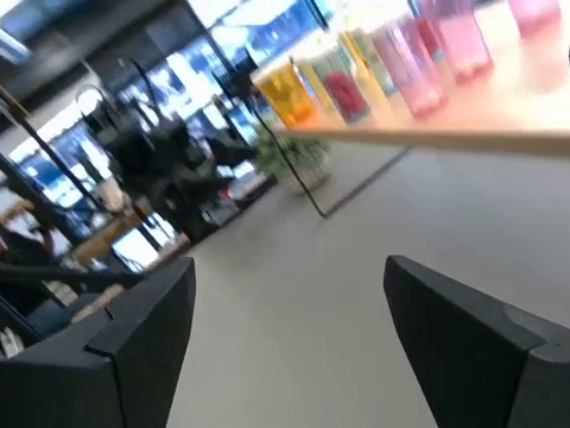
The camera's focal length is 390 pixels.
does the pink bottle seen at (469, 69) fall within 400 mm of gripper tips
yes
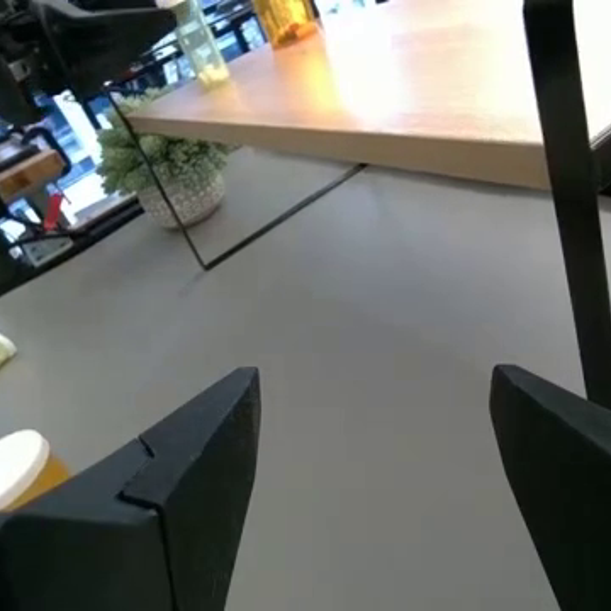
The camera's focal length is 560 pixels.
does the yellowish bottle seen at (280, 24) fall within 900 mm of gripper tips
yes
